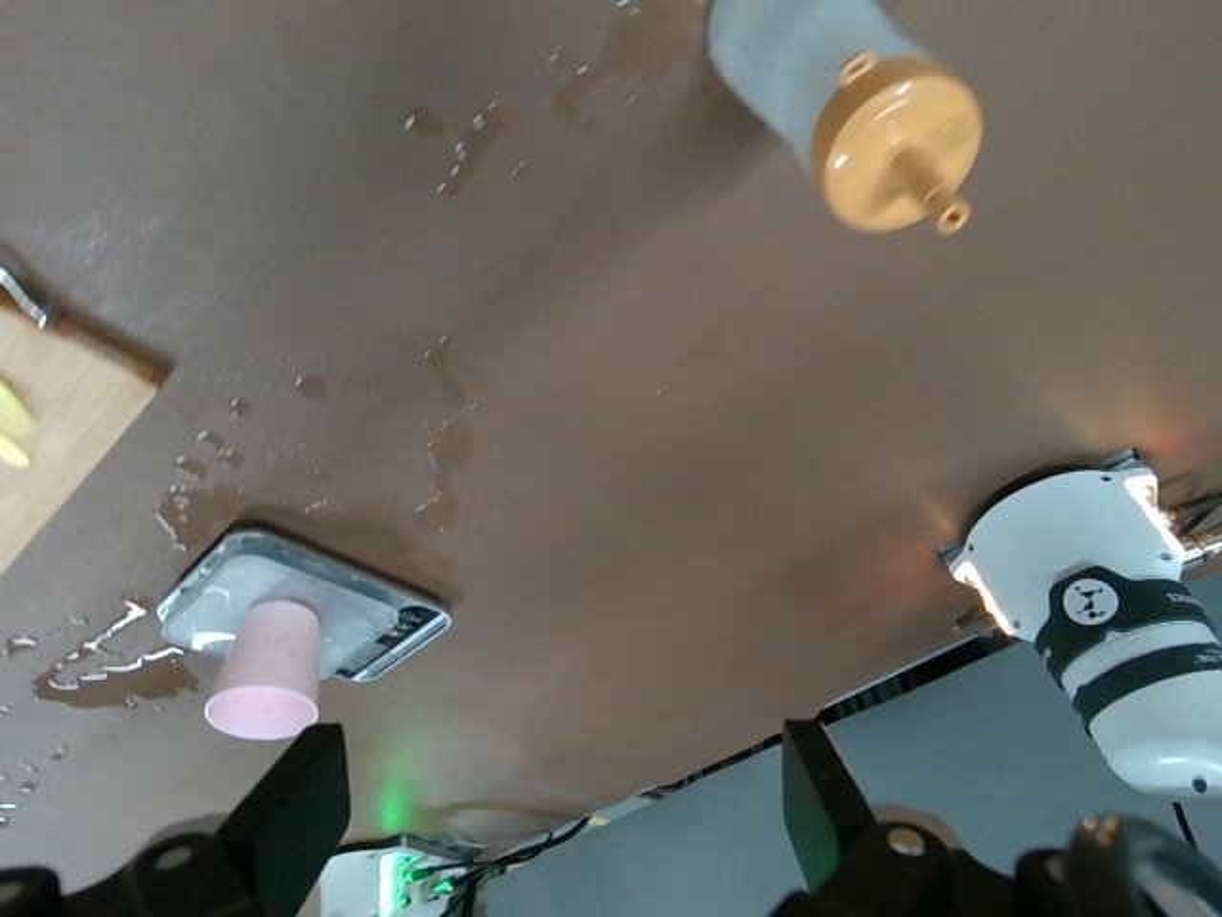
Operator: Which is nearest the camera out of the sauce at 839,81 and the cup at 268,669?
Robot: The sauce
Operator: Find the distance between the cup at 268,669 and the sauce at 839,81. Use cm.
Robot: Around 50.4 centimetres
